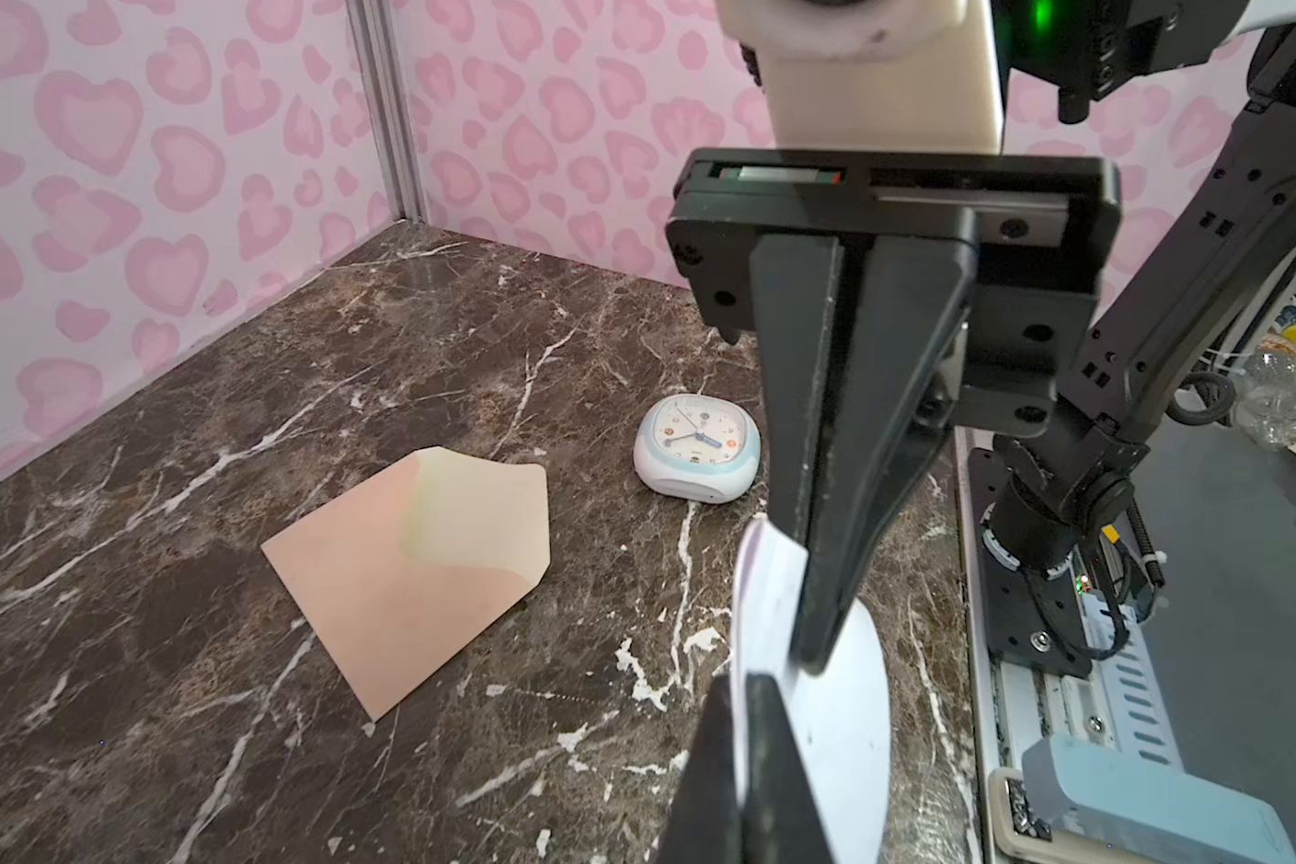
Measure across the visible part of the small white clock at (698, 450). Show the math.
Real size: about 9.3 cm
Edge pixels: (688, 500), (710, 396)
Size in pixels = sqrt((710 - 688)^2 + (500 - 396)^2) = 106 px
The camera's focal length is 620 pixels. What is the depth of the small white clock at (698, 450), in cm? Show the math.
Distance from the camera = focal length * real size / size in pixels = 620 * 9.3 / 106 = 54.4 cm
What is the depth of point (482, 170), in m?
0.81
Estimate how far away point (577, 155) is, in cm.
76.8
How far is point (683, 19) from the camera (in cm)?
66.4
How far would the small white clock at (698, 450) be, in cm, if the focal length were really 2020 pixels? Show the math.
Distance from the camera = focal length * real size / size in pixels = 2020 * 9.3 / 106 = 177.2 cm
